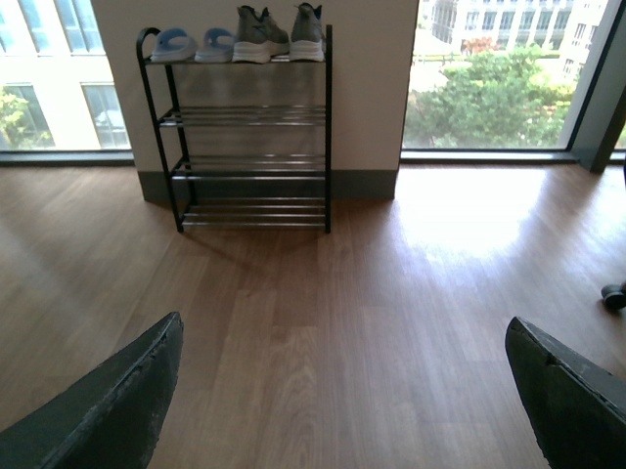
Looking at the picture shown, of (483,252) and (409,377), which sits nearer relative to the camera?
(409,377)

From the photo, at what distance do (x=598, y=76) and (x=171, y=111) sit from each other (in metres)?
1.617

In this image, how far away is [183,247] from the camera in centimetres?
119.7

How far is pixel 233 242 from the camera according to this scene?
3.991ft

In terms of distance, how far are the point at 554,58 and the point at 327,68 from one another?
1057 millimetres

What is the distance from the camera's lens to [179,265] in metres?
1.122

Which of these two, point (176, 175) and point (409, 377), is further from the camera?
point (176, 175)

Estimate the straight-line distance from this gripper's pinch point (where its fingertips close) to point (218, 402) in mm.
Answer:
749

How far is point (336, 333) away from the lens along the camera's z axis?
0.905m

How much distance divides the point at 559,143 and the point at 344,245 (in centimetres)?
120.7

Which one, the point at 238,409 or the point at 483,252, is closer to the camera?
the point at 238,409

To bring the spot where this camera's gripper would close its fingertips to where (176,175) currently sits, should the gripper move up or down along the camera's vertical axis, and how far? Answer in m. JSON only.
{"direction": "up", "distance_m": 0.246}

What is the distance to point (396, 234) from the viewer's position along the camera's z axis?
4.093ft

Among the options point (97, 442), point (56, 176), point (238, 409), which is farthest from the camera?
point (56, 176)

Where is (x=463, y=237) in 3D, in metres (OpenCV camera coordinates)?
(0.472, -0.004, 1.225)

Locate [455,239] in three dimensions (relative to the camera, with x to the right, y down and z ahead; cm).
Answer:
(44.4, 0.2, 121.5)

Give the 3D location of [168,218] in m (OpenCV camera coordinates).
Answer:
(-0.500, -0.072, 1.345)

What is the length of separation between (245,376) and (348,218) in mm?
688

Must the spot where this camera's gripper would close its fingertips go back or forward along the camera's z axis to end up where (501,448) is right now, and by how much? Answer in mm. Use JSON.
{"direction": "forward", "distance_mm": 576}

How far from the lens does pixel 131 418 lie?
75 millimetres

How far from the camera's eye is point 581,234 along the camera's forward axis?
1226 mm

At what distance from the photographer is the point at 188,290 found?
40.69 inches

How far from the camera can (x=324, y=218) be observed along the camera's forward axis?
4.352 feet

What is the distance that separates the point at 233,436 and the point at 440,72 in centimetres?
150.4

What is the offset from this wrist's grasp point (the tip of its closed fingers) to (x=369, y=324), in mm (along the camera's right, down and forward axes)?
(125, 181, 824)

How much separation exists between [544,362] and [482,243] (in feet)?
3.950

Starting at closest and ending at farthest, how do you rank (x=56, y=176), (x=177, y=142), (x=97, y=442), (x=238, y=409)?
(x=97, y=442) < (x=238, y=409) < (x=177, y=142) < (x=56, y=176)
